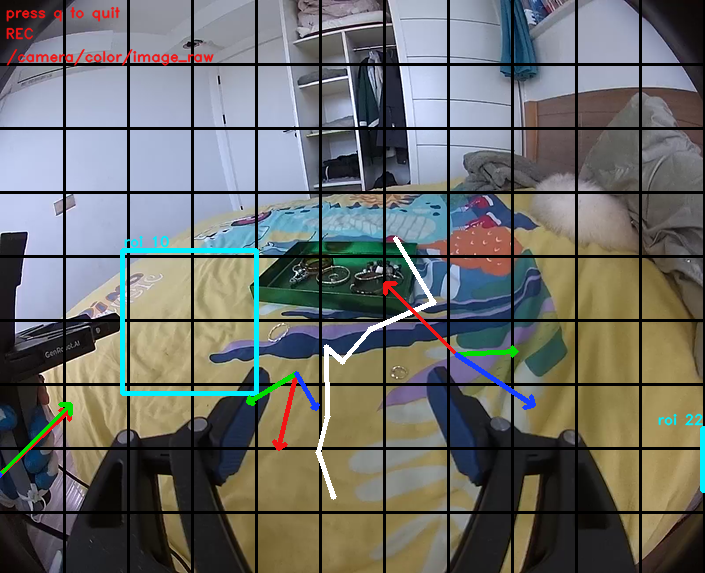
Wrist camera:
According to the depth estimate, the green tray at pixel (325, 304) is 46.6 cm from the camera.
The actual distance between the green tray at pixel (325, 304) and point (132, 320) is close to 49.9 cm.
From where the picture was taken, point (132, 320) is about 51.0 cm away.
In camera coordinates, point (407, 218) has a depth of 79.1 cm.
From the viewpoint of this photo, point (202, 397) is 32.7 cm away.
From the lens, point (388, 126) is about 141.3 cm away.
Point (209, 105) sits 194.1 cm from the camera.
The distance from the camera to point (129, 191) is 140.5 cm.
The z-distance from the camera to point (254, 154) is 223.2 cm.
